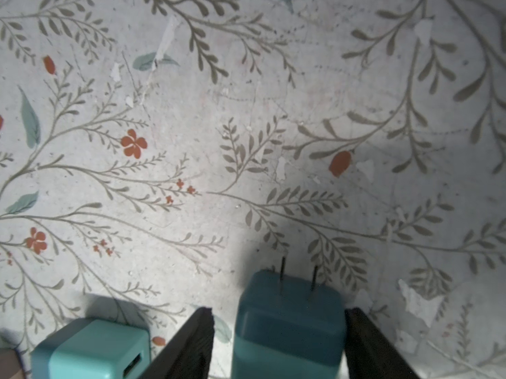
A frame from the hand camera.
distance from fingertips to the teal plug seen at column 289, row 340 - 0.012 metres
